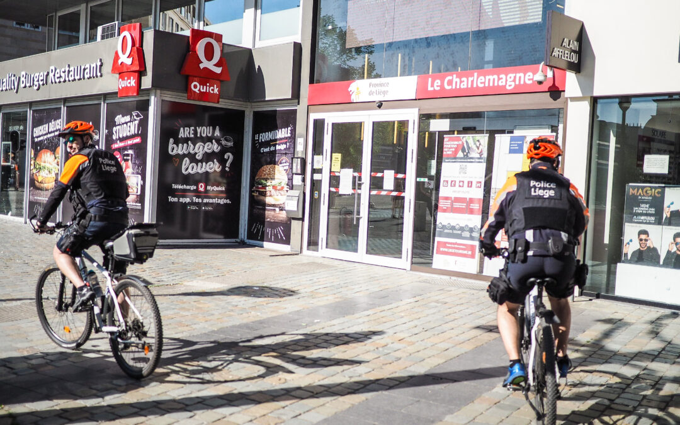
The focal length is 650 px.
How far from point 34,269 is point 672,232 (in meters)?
8.79

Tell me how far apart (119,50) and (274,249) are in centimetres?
488

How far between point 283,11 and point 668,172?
311 inches

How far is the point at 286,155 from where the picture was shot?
508 inches

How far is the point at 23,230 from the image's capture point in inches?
599

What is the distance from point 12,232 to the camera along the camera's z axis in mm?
14656

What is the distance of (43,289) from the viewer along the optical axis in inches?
228

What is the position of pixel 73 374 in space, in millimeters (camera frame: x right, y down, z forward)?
(-1970, 1198, 4832)

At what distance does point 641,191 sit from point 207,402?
20.9ft

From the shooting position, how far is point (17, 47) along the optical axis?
23.6m

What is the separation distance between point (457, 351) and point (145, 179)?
8528 mm

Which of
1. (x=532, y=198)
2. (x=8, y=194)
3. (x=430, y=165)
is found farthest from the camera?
(x=8, y=194)

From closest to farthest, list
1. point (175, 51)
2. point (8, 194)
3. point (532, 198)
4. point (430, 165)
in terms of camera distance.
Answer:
point (532, 198) < point (430, 165) < point (175, 51) < point (8, 194)

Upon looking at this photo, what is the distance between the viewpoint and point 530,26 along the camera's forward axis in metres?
9.23

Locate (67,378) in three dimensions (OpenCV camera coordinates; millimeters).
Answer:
(-1981, 1202, 4734)

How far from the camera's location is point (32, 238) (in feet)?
44.3

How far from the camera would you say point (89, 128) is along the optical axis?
5445 mm

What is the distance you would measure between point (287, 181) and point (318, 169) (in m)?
0.96

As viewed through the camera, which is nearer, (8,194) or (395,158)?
(395,158)

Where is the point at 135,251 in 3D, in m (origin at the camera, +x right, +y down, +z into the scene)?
(-1.54, 0.29, 4.92)

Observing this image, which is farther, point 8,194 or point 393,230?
point 8,194

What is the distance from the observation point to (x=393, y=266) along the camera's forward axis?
428 inches

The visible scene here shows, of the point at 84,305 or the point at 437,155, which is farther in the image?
the point at 437,155
